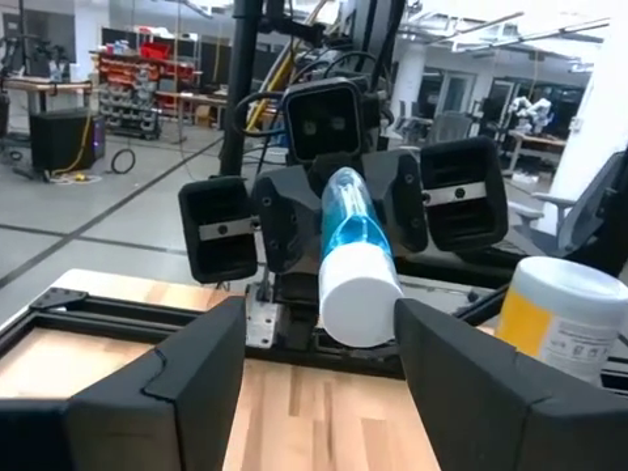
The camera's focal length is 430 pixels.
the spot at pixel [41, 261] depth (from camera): 2.38 metres
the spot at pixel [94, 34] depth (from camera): 4.64 metres
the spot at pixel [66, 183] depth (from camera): 3.69 metres
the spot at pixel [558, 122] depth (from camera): 4.85 metres
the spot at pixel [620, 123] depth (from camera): 3.33 metres
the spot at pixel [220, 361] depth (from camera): 0.08 metres
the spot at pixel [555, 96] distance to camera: 4.76 metres
